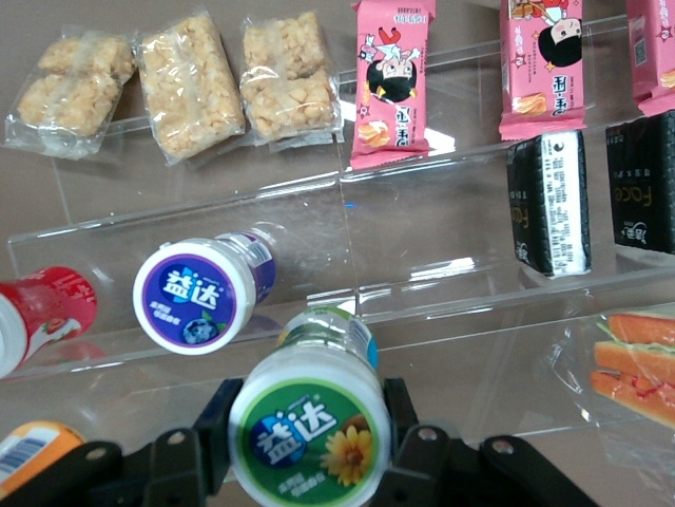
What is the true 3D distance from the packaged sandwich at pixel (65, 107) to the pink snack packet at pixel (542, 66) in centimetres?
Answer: ~34.2 cm
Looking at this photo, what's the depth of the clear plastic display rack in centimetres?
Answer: ~35.6 cm
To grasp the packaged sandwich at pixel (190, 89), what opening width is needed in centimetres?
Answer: ~7.3 cm
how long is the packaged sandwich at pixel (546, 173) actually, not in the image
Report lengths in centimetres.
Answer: ~7.3 cm
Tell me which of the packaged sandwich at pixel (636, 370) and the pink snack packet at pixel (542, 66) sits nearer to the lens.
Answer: the packaged sandwich
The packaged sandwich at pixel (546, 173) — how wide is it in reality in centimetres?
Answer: ~4.2 cm
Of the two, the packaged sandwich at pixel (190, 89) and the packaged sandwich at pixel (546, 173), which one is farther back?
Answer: the packaged sandwich at pixel (190, 89)
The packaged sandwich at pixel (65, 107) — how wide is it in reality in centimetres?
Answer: ~6.9 cm
